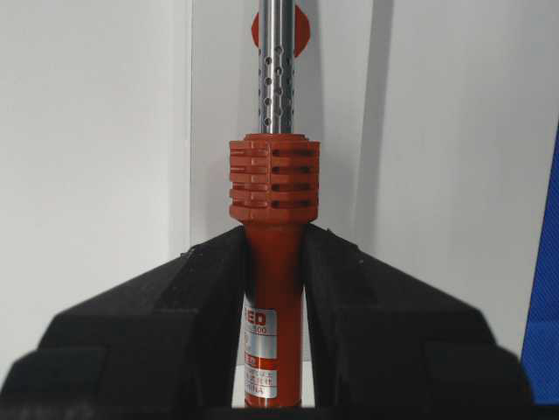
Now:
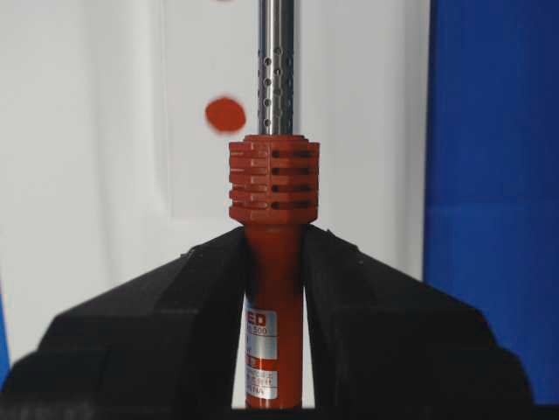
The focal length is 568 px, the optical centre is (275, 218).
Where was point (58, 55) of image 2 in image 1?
[31, 123]
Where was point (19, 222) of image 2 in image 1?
out of view
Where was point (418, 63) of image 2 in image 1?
[538, 137]
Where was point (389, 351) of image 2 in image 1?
on the gripper
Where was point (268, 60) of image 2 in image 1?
moved
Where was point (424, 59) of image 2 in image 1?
[546, 133]
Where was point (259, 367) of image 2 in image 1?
moved
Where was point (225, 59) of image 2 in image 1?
hidden
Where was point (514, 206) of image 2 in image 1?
out of view
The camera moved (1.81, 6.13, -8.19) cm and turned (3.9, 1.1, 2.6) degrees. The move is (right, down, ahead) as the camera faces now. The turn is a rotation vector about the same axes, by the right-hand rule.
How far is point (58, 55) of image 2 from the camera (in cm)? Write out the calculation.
Same point in image 1: (31, 123)
Lens distortion: small
With the camera's turn undone = (31, 123) rotated by (-3.9, -1.1, -2.6) degrees = (17, 173)
Disparity in y = 173 - 55 = 118 px
Pixels from centre = 173 - 218 = -45 px
Depth = (focal length · move down - pixels from centre · move ahead) / disparity = (568 · 6.13 - (-45) · (-8.19)) / 118 = (3481.84 - 368.55) / 118 = 3113.29 / 118 = 26.4 cm
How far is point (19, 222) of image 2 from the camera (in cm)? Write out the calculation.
Same point in image 1: out of view, so can't triangulate
Estimated depth ≈ 27.3 cm
